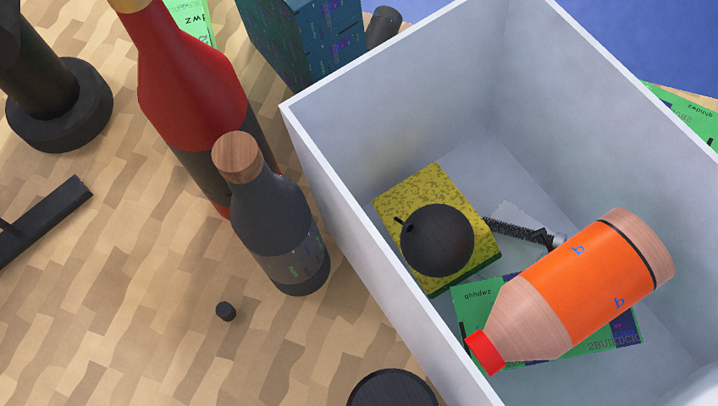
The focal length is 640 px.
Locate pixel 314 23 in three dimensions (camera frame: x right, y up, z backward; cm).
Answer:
(-3.7, 14.8, -52.4)

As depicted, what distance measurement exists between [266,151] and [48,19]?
0.397 metres

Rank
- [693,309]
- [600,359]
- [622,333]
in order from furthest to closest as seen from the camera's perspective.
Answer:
[600,359], [693,309], [622,333]

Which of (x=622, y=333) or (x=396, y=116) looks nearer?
(x=622, y=333)

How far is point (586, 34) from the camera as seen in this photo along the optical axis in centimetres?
42.8

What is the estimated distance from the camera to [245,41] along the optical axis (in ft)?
2.402

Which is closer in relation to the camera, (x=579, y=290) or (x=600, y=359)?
(x=579, y=290)

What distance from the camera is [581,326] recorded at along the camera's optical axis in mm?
411

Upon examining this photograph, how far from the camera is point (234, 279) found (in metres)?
0.615

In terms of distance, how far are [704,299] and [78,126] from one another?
60.2 centimetres

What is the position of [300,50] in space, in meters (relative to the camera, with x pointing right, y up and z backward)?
(-0.051, 0.133, -0.554)

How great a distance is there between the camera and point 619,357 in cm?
54.9

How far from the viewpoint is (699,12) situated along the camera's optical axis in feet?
4.925

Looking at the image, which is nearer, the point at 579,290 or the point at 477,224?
the point at 579,290

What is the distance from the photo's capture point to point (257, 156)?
0.404 metres

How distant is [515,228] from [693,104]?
0.196 meters

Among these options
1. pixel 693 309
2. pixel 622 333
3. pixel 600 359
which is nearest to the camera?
pixel 622 333

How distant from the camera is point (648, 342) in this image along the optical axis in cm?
55.2

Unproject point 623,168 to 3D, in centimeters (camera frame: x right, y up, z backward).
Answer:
(19.6, 2.5, -47.4)

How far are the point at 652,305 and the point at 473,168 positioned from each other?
204mm

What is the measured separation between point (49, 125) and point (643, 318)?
24.08 inches

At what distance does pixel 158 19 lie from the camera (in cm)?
40.5

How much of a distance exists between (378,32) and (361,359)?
34.0 cm
